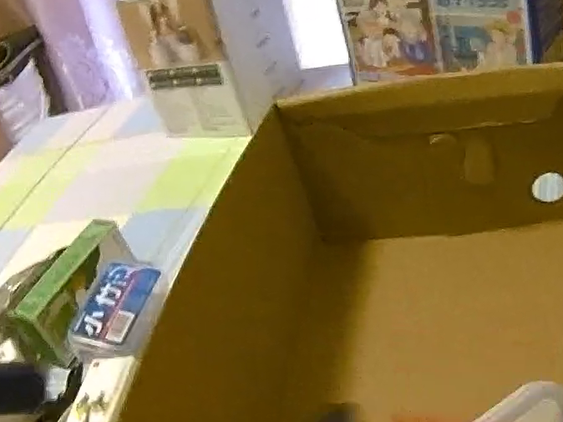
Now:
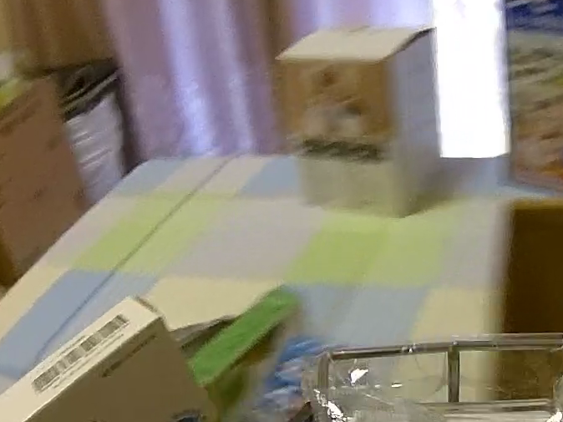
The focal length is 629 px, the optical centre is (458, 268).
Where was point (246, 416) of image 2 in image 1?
[73, 344]
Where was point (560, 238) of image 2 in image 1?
[333, 130]
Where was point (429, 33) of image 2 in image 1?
out of view
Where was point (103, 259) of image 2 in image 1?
out of view
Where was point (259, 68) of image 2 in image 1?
hidden
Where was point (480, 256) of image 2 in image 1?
hidden
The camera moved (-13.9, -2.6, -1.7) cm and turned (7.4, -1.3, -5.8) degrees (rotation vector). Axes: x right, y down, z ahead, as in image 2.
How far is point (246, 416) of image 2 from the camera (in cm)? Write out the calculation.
Same point in image 1: (73, 344)
Lens distortion: too large to triangulate
Estimated depth ≈ 44.8 cm
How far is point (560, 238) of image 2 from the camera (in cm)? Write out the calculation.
Same point in image 1: (333, 130)
Lens distortion: small
With the camera's turn undone = (333, 130) rotated by (-7.4, 1.3, 5.8) degrees = (360, 203)
Parallax in x = 360 - 560 = -200 px
Pixels from centre = 360 - 458 = -98 px
Depth = (focal length × move right - pixels from centre × move ahead) / parallax = (629 × (-13.9) - (-98) × (-1.7)) / (-200) = (-8743.1 - 166.6) / (-200) = -8909.7 / (-200) = 44.5 cm
